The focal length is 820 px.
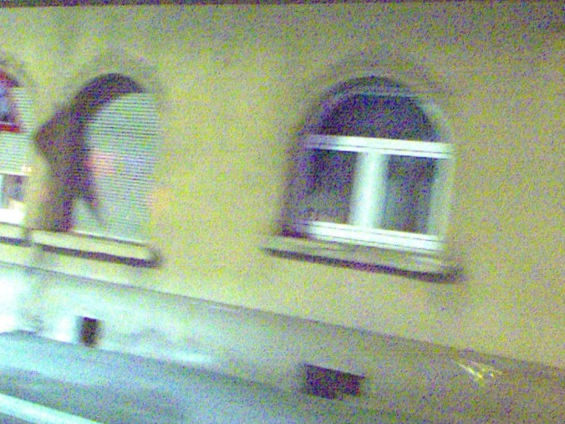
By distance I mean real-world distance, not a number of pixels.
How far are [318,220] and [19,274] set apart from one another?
3.62 meters

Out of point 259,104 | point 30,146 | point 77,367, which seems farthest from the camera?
point 30,146

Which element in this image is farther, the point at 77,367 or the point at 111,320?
the point at 111,320

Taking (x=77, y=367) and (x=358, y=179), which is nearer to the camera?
(x=77, y=367)

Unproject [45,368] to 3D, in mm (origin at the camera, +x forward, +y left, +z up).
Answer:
(7604, 2242, -1420)

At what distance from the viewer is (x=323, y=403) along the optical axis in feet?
25.3

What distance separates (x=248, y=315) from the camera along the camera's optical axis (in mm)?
8240

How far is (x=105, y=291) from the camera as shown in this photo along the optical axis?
9.00 m

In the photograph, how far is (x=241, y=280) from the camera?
8.37 metres

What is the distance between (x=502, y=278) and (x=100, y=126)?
191 inches

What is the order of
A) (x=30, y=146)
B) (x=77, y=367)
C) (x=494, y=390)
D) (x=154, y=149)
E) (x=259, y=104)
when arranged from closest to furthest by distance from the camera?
(x=494, y=390) < (x=77, y=367) < (x=259, y=104) < (x=154, y=149) < (x=30, y=146)

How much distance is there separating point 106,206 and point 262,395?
3.03 m

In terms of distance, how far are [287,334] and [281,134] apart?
1912 mm

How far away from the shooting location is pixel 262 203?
8.33m

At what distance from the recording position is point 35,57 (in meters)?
9.71

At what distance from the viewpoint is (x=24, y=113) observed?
9.95 metres

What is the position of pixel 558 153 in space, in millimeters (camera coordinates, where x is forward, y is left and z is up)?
(7210, -2320, 473)

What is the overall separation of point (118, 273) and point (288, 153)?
236 cm

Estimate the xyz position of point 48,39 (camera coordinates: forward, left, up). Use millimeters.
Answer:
(9647, 2771, 1953)

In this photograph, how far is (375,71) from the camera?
26.1 ft

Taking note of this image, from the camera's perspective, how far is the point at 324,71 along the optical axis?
8.13m

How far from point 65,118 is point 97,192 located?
0.92m

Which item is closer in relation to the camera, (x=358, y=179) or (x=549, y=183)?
(x=549, y=183)
